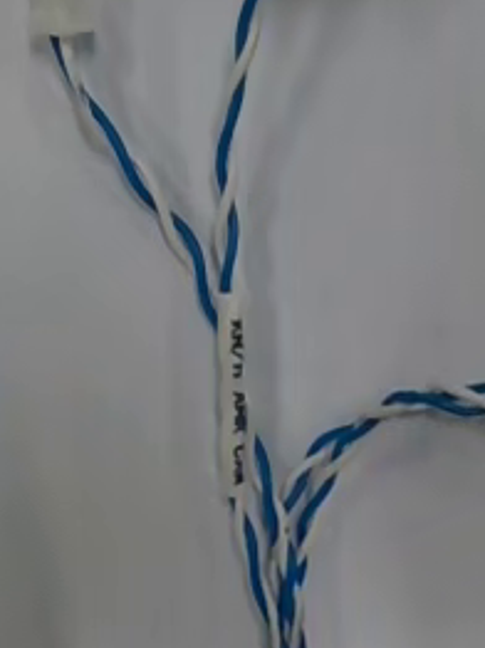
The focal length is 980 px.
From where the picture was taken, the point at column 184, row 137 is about 0.11 metres away.
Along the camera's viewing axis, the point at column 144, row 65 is 0.11 metres out.
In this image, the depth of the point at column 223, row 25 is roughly 0.11 metres.
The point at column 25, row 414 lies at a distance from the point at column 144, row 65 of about 0.04 metres.
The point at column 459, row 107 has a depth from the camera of 0.11 metres.
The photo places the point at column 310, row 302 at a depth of 0.11 metres.
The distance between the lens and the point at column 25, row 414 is 0.12 metres.
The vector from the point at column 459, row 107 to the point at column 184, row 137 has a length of 0.03 metres.
